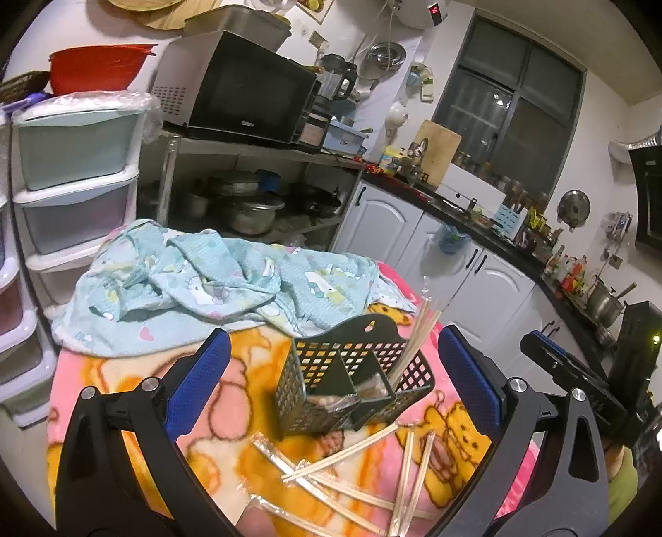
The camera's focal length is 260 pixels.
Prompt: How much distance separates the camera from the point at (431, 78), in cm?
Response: approx. 147.8 centimeters

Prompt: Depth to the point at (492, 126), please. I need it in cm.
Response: approx. 156.0 centimeters

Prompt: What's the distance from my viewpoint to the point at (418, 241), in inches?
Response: approx. 56.0 inches

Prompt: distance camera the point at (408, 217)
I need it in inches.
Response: approx. 55.6 inches

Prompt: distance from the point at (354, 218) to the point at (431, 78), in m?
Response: approx. 1.323 meters

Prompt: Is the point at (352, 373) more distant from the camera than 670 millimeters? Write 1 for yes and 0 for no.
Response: 0

